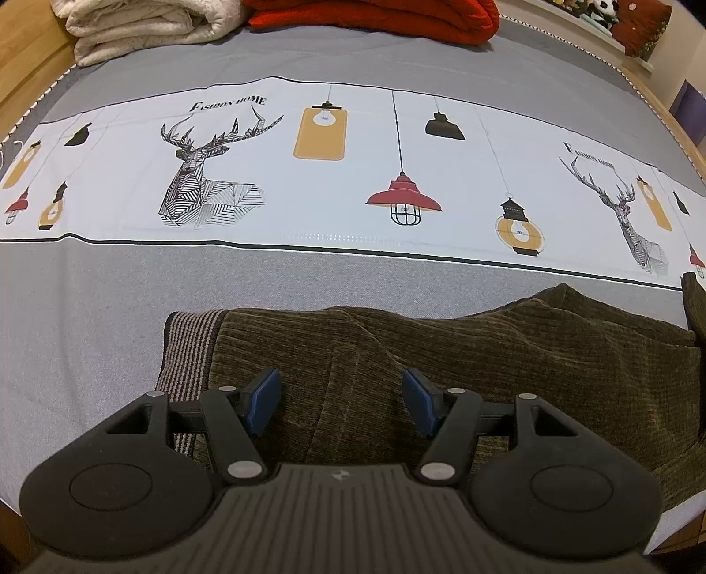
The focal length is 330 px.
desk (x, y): Not in the image
sensor-to-grey bed at (x=88, y=309) distance (centimetres): 25.8
